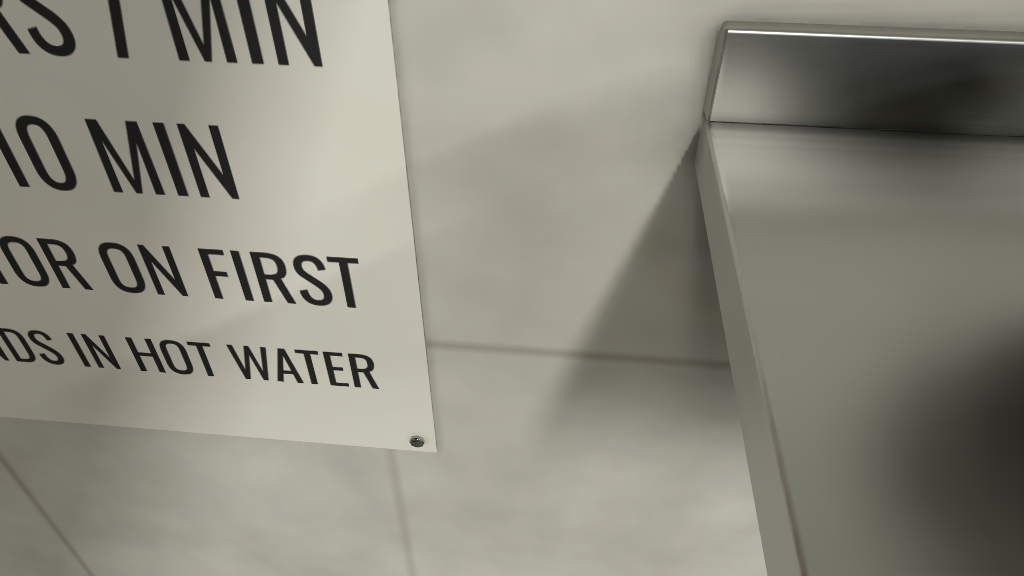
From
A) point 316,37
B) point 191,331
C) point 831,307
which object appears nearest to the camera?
point 831,307

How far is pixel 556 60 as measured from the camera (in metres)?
0.296

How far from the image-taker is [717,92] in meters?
0.290

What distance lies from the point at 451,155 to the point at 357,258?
0.081 metres

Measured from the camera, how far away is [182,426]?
0.486 m

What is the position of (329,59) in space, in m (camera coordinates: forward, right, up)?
(0.303, -0.076, 0.095)

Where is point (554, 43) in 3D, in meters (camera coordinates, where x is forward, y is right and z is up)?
(0.292, 0.017, 0.098)

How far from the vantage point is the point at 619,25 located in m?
0.284

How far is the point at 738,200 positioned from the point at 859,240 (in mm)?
42

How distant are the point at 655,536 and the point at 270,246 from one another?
0.338 metres

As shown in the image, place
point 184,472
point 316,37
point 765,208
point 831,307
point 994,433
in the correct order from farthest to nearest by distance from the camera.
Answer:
point 184,472, point 316,37, point 765,208, point 831,307, point 994,433

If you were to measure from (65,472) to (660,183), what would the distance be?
0.491 m

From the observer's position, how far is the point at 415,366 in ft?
1.390

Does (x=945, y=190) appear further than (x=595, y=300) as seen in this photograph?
No

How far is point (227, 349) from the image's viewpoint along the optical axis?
430 mm

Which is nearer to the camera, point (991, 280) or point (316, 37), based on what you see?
point (991, 280)

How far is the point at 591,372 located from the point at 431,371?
9.4 centimetres

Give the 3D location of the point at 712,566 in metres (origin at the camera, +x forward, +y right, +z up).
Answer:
(0.542, 0.150, -0.208)

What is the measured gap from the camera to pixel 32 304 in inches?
16.55

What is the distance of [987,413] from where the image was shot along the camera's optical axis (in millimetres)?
185

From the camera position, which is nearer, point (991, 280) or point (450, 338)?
point (991, 280)

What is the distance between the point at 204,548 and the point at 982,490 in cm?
59.0

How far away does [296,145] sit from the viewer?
33.2 centimetres
